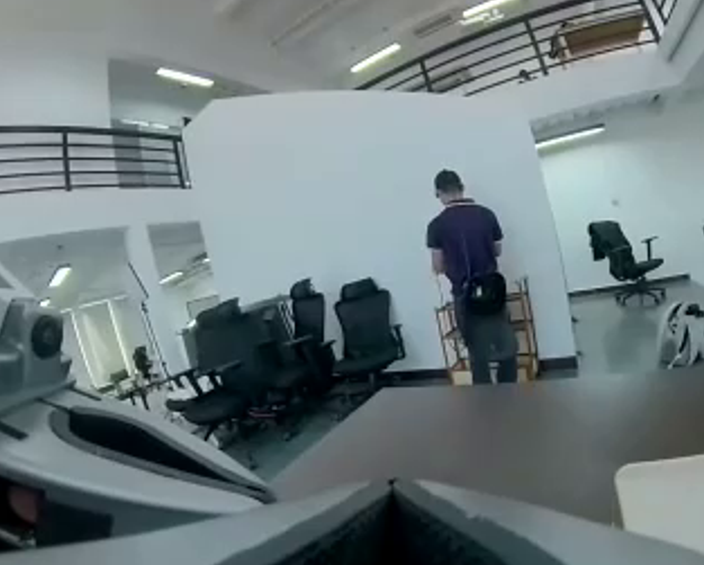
Prompt: i need the depth for the point at (x=543, y=350)
Response: 2.39 m

Prompt: What is the range offset of the point at (x=414, y=46) behind the point at (x=394, y=131)?
Response: 3.55 m

Prompt: Tell me how far into the scene the point at (x=280, y=257) sits, measured from the camera.
Response: 3.73 m

Prompt: What depth would a depth sensor at the camera report for the point at (x=190, y=79)?
Response: 5.92 m

Prompt: What is the direct line distance between the point at (x=280, y=257) and the point at (x=394, y=131)?
Response: 1.78 m

Prompt: In three-dimensional space, how far apart are the point at (x=190, y=79) and the point at (x=414, y=46)?
Response: 4.51 m

